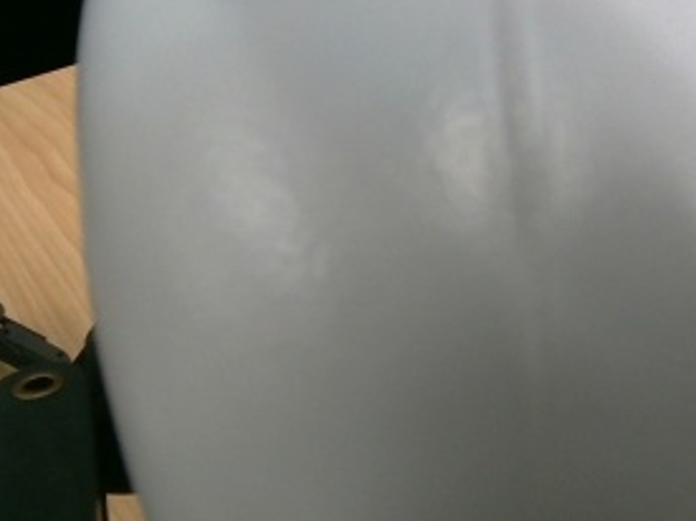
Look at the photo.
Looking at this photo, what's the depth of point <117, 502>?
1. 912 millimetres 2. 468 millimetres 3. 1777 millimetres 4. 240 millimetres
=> 4. 240 millimetres
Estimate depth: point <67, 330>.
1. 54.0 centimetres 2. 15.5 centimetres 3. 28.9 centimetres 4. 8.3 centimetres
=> 3. 28.9 centimetres
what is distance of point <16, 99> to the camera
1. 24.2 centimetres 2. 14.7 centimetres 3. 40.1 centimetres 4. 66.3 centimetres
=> 3. 40.1 centimetres
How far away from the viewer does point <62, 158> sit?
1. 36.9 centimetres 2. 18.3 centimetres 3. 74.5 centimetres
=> 1. 36.9 centimetres
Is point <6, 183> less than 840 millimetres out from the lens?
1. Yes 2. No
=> 1. Yes
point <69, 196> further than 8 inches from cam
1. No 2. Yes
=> 2. Yes
